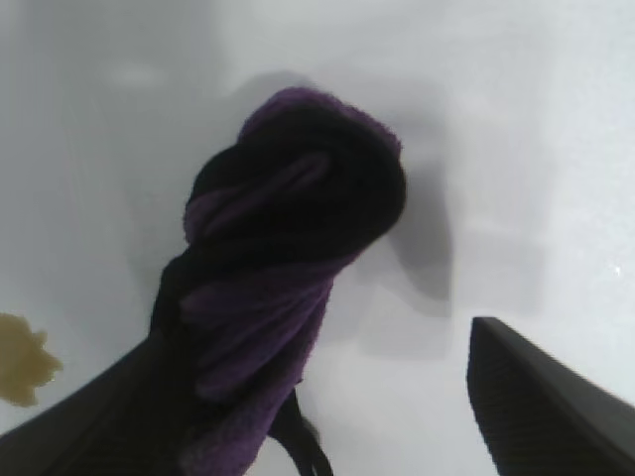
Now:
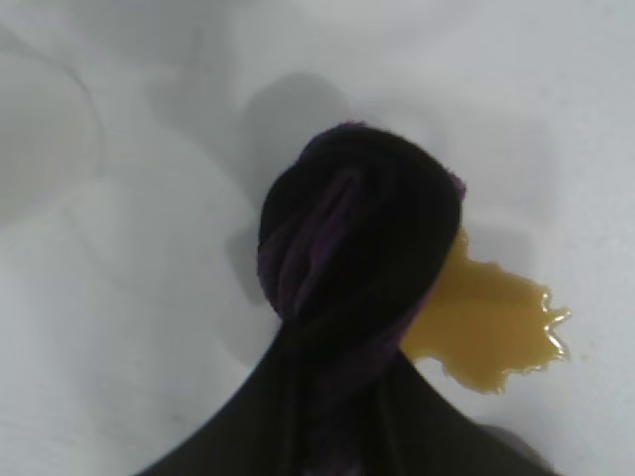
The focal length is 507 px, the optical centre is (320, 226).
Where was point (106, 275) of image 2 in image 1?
out of view
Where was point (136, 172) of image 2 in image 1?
out of view
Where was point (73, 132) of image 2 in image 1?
out of view
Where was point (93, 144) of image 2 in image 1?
out of view
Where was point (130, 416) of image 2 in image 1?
out of view
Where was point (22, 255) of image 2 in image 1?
out of view
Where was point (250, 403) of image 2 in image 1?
on the gripper
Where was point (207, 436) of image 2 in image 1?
on the gripper
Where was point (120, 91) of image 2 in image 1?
out of view
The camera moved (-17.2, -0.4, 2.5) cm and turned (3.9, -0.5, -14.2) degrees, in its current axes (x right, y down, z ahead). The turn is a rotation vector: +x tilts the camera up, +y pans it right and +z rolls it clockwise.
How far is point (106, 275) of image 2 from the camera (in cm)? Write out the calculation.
Match in image 1: out of view, so can't triangulate
Depth by eye ≈ 18.9 cm
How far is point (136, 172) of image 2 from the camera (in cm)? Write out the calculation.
Match in image 1: out of view, so can't triangulate
Depth by eye ≈ 17.8 cm
